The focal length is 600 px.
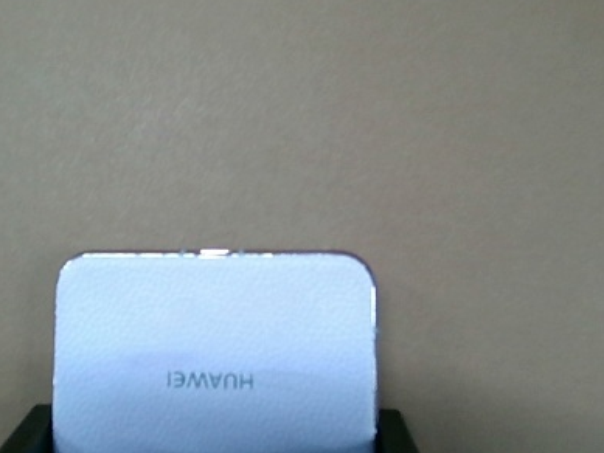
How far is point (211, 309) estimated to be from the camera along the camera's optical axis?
14.1 cm

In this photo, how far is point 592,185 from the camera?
0.166 metres

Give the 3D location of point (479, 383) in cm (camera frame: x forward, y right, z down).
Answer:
(15.9, 4.6, 4.1)

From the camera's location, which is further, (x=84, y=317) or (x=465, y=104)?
(x=465, y=104)

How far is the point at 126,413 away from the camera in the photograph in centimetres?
13.7

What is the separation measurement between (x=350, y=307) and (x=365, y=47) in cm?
7.3

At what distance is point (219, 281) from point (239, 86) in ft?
0.184

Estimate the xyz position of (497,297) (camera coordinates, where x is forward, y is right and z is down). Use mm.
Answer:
(162, 51, 18)

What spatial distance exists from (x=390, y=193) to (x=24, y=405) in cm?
11.1

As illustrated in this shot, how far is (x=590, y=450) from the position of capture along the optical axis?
6.28 inches

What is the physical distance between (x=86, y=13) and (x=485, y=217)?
0.123m

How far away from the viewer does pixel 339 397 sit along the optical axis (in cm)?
14.1

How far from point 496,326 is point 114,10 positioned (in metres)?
0.135

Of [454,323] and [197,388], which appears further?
[454,323]

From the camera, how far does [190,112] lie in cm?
16.2

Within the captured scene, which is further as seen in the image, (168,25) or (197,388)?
(168,25)

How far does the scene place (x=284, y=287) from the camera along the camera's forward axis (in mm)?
143

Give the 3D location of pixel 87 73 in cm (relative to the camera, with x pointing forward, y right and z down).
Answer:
(16.1, -5.9, -4.2)

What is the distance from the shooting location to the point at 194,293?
0.141 m

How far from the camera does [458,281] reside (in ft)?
0.531

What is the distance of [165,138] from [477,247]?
89 mm
